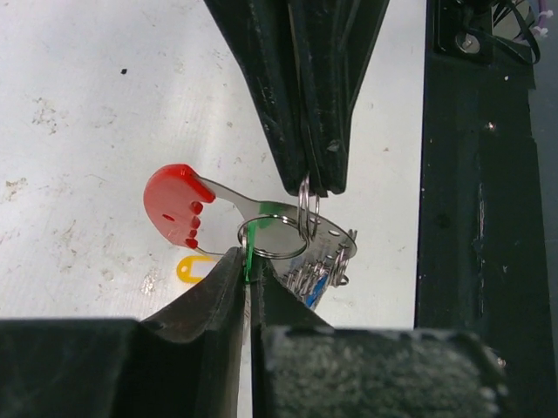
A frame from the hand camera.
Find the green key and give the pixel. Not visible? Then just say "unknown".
[249, 246]
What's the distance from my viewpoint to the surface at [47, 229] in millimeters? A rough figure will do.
288 mm.
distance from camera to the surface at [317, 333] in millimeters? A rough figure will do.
33 mm.
